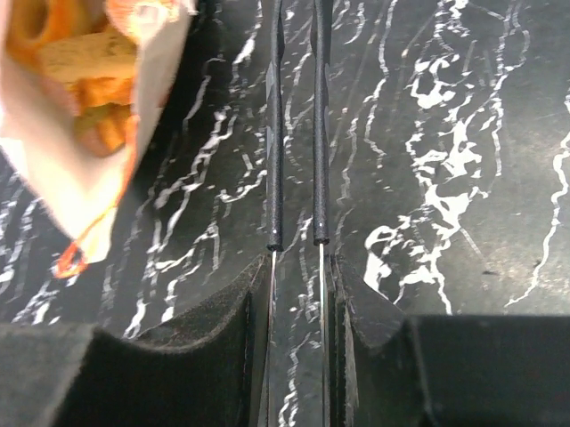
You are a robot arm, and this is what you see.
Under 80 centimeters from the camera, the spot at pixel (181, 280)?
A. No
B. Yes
B
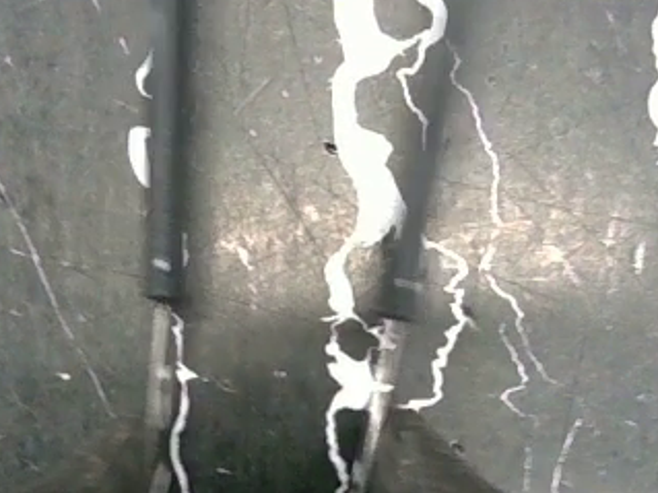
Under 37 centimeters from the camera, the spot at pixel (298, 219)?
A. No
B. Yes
B
